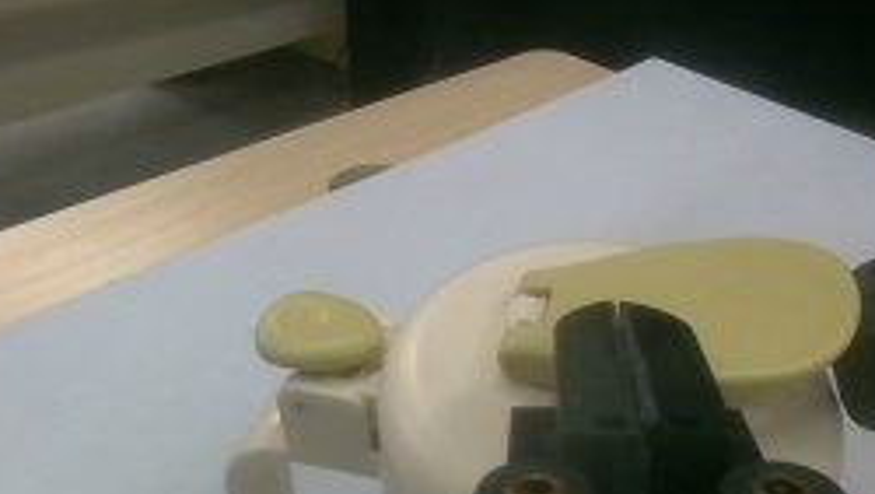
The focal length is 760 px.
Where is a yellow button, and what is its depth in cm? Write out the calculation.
Position in the image: (316, 334)
Opposite edges: (257, 332), (379, 332)
Apparent span = 379 - 257 = 122 px
Actual span: about 2.1 cm
Distance from the camera = focal length * actual span / apparent span = 760 * 2.1 / 122 = 13.1 cm
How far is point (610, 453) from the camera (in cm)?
7.5
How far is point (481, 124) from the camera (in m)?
0.50
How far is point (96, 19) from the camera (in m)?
1.30
